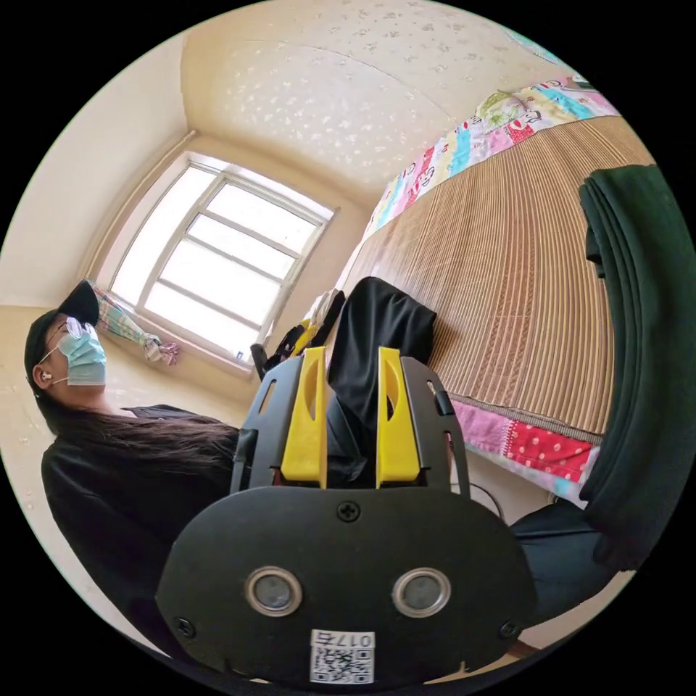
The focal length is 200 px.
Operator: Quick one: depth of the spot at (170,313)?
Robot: 150.0 cm.
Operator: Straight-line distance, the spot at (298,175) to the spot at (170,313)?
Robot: 186.3 cm.
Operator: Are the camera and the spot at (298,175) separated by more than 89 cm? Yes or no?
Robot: Yes.
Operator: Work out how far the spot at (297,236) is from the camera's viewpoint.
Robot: 183.9 cm.
